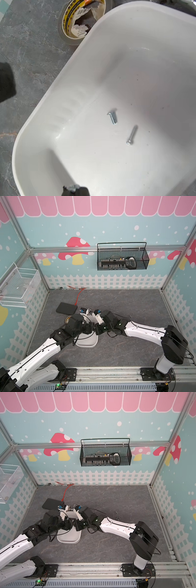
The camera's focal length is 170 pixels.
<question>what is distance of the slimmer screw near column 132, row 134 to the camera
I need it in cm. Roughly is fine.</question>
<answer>About 22 centimeters.</answer>
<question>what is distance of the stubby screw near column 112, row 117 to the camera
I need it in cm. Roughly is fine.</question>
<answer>About 23 centimeters.</answer>
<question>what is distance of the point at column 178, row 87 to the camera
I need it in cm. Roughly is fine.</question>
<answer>About 21 centimeters.</answer>
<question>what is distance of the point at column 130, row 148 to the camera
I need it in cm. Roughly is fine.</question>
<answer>About 21 centimeters.</answer>
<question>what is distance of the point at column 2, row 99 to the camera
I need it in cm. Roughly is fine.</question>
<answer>About 9 centimeters.</answer>
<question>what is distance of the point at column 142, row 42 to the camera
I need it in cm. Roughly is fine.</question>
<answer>About 24 centimeters.</answer>
